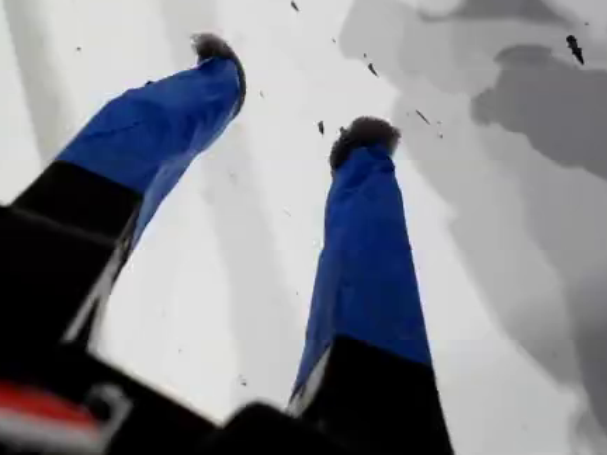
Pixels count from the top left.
Question: How far away does the spot at column 533, row 77 sit from the point where this was shot (inches)? No need to be exact. Digits only.
Answer: 5

Question: How far away does the spot at column 470, row 97 sit from the point where this was shot (inches)? No need to be exact. Digits only.
Answer: 5

Question: How far away does the spot at column 486, row 339 sit from the point where this was shot (inches)? No need to be exact. Digits only.
Answer: 6

Question: How far away does the spot at column 489, row 233 sit from the point where this was shot (inches)? No need to be exact. Digits only.
Answer: 5

Question: How far away does the spot at column 559, row 162 sit from the point where this was shot (inches)? No need to be exact. Digits only.
Answer: 5

